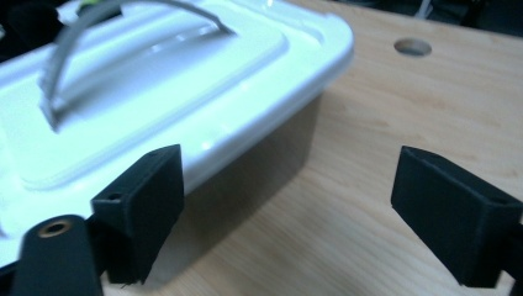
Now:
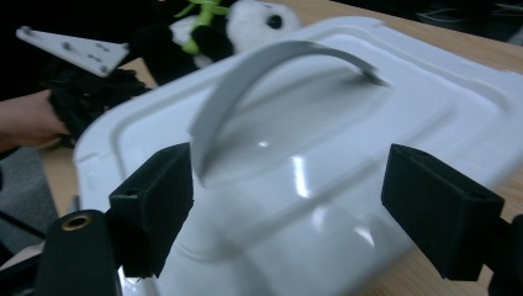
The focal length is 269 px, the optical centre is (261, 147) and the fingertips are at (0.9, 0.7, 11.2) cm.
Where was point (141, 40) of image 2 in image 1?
[20, 18]
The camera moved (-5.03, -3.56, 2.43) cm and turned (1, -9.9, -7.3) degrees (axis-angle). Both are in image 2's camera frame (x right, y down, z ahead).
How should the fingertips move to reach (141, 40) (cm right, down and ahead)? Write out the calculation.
Same point in image 1: (20, 18)
Lens distortion: small
Without the rotation = (20, 18) rotated by (-1, 9.9, 7.3) degrees = (109, 15)
Disparity in x = 109 - 141 = -32 px
Pixels from centre = 109 - 261 = -152 px
Depth = (focal length * move right - pixels from centre * move ahead) / disparity = (269 * (-5.03) - (-152) * 2.43) / (-32) = (-1353.07 - (-369.36)) / (-32) = -983.71 / (-32) = 30.7 cm
Right of the camera ~ -13.8 cm
Down from the camera ~ -12.4 cm
Offset = (right, down, depth) - fingertips = (-13.8, -12.4, 30.7) - (0.9, 0.7, 11.2) = (-14.7, -13.1, 19.5) cm
Between the fingers? no
